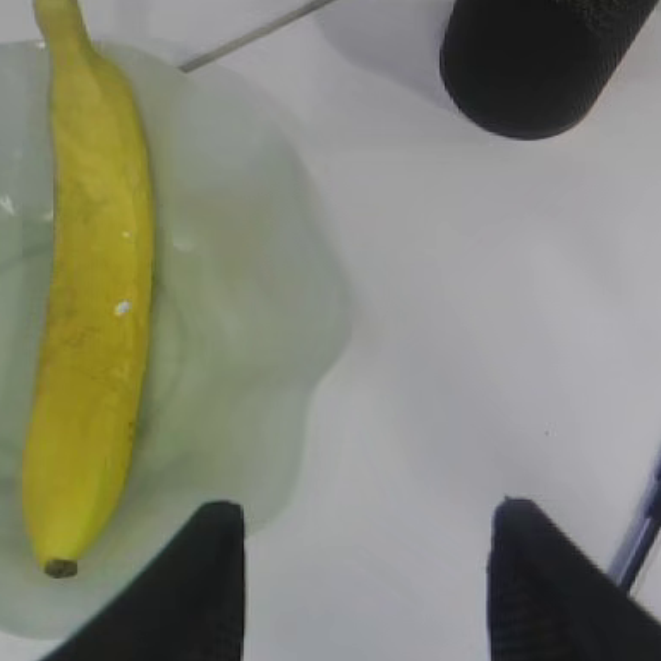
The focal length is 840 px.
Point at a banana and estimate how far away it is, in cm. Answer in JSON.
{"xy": [95, 345], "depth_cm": 30.1}
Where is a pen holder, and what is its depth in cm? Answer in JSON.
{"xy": [545, 24], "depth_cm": 32.7}
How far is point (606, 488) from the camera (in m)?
0.35
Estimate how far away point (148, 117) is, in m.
0.33
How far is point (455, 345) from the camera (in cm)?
36.2
